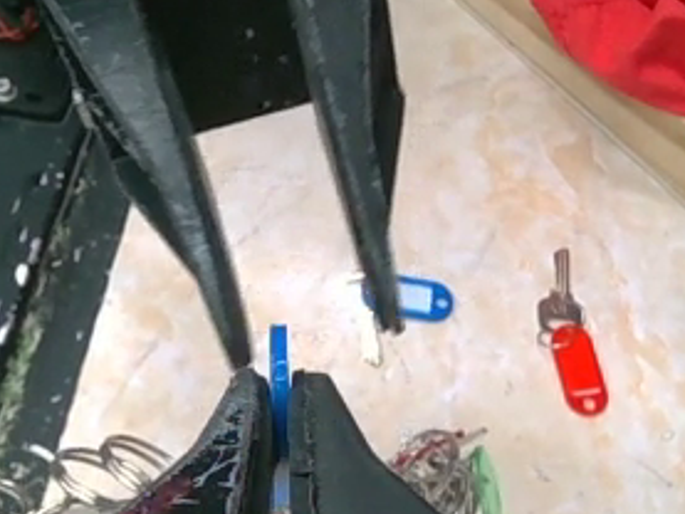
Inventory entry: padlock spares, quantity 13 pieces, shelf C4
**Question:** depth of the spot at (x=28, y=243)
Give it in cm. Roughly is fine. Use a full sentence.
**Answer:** The distance from the camera to the spot at (x=28, y=243) is 51 centimeters.

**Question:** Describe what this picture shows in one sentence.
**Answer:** Dark gripper jaws hold a thin blue object above a pale, marbled surface where keys with coloured tags and some tangled wiry material are lying.

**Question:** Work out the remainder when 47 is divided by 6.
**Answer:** The remainder is 5.

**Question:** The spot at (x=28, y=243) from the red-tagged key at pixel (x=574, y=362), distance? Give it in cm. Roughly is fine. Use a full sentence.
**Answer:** Going straight from the spot at (x=28, y=243) to the red-tagged key at pixel (x=574, y=362) covers 29 centimeters.

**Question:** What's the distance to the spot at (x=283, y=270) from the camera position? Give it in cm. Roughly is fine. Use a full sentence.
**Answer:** Measured from the camera, the spot at (x=283, y=270) is 51 centimeters away.

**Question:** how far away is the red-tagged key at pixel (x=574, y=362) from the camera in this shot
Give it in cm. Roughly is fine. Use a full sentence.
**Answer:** The depth of the red-tagged key at pixel (x=574, y=362) is 50 centimeters.

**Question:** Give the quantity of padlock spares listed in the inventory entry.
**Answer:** 13 pieces

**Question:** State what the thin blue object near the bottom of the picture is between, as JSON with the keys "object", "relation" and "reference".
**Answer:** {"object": "thin blue object", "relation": "between", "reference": "dark gripper jaws"}

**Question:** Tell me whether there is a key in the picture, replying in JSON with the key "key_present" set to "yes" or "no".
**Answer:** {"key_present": "yes"}

